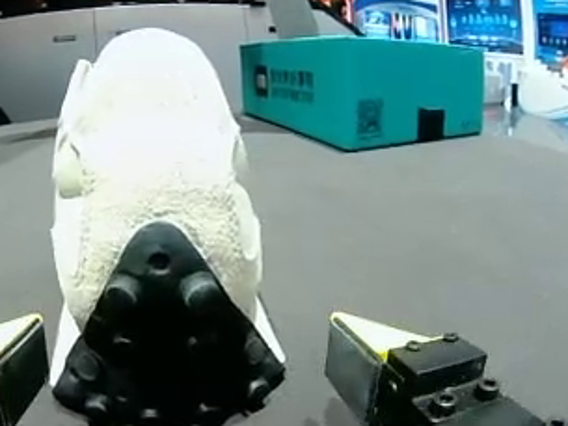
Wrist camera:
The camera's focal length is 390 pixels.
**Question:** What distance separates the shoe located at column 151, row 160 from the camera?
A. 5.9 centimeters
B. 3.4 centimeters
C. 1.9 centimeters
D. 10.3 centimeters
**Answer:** D

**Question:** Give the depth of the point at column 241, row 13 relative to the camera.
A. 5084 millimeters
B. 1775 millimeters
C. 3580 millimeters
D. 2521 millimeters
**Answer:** D

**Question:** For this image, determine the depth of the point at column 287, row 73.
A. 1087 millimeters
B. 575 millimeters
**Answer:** B

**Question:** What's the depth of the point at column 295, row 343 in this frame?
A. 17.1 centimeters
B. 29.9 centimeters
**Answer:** A

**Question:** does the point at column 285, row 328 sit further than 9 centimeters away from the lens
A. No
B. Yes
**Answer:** B

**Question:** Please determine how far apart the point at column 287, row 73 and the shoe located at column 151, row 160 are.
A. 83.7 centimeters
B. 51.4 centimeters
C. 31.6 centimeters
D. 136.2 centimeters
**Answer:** B

